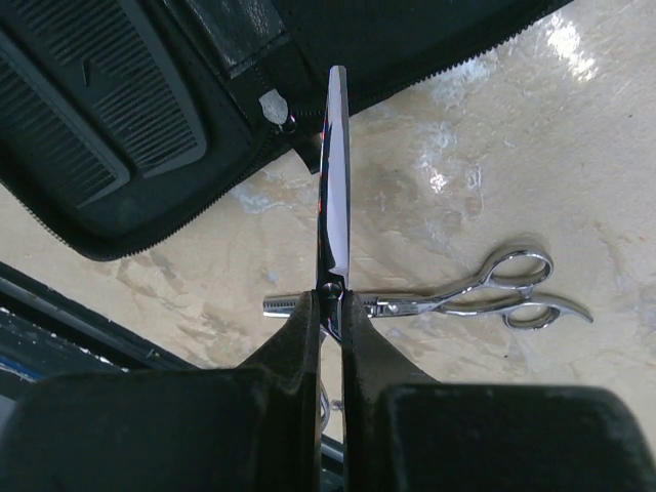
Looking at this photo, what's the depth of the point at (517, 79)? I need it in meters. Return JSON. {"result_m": 0.138}
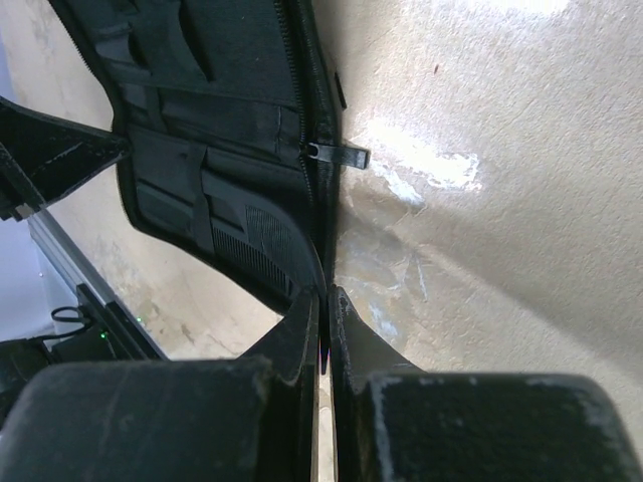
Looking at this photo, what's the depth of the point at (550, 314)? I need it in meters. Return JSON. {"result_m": 0.148}
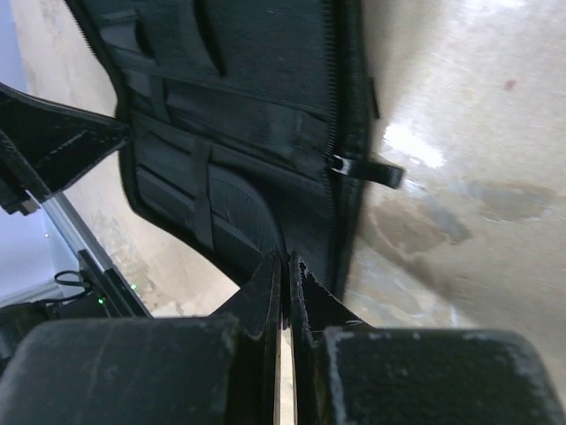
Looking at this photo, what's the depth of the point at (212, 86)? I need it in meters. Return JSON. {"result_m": 0.185}
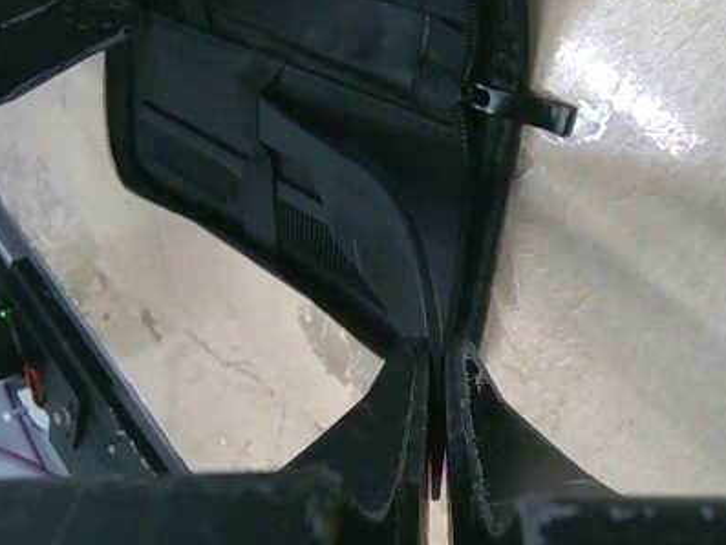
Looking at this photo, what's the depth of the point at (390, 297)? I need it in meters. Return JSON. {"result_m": 0.248}
